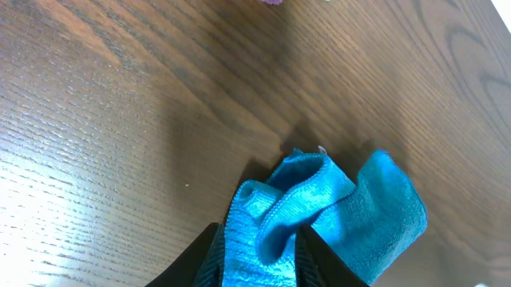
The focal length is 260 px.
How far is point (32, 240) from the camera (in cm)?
15.1
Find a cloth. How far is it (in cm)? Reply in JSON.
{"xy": [366, 216], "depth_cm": 21.1}
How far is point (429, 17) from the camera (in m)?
0.308
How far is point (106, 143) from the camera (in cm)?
16.5
